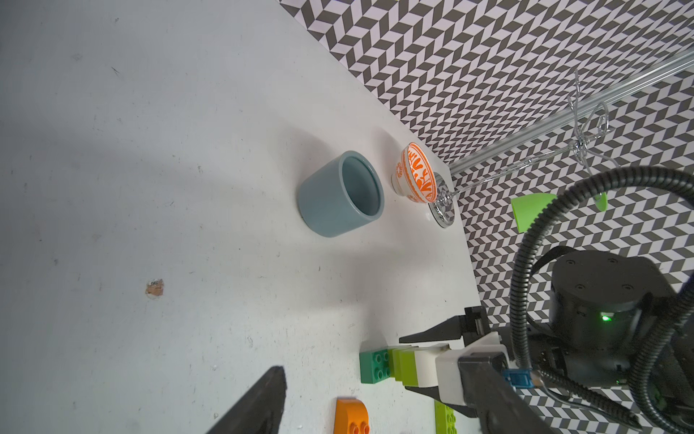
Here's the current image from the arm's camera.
gripper to the grey-blue cup: go left or go right?
To center on the grey-blue cup, the arm must translate left.
How far forward along the gripper's axis does the patterned orange-and-white bowl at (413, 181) sit relative to the gripper's fingertips?
Moving straight along its axis, the tool tip reaches the level of the patterned orange-and-white bowl after 36.8 centimeters.
In the gripper's own coordinates, how far up or down is the grey-blue cup from its approach axis?
The TCP, moving up or down in the tool frame to center on the grey-blue cup, needs to go 1.1 centimeters up.
Does the TCP fall short of the grey-blue cup after 30 centimeters along its heading? Answer yes or no.
no
